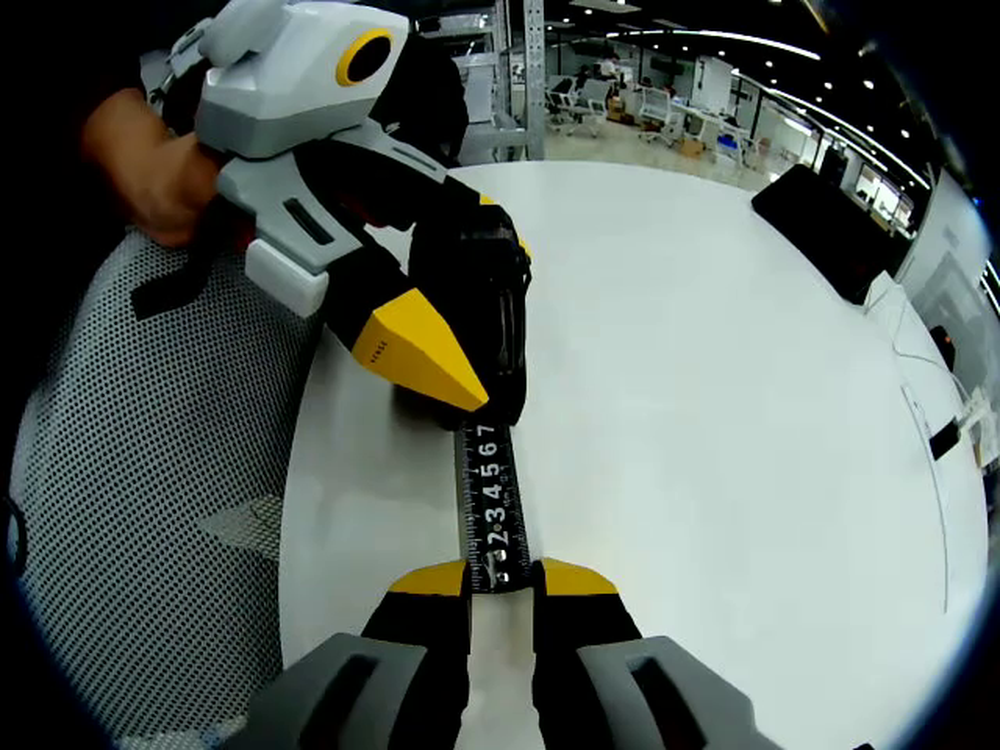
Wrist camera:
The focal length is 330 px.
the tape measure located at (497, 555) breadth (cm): 2.2
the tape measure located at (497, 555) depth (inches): 4.3
